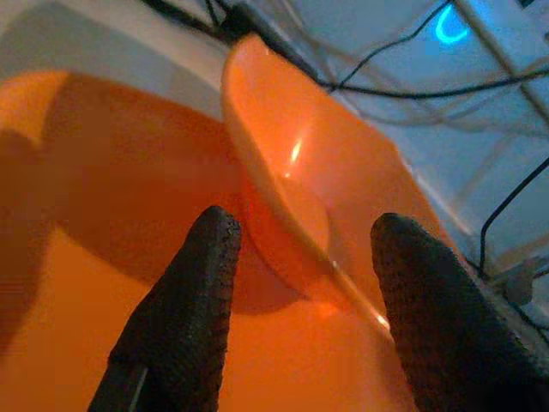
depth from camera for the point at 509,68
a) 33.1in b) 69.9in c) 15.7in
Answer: c)
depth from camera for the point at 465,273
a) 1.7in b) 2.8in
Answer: b)
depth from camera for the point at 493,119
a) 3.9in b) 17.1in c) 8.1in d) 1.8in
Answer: b)
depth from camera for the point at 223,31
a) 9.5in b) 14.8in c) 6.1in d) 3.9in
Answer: b)
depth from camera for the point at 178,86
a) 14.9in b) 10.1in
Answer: b)
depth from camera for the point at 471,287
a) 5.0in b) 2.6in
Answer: b)
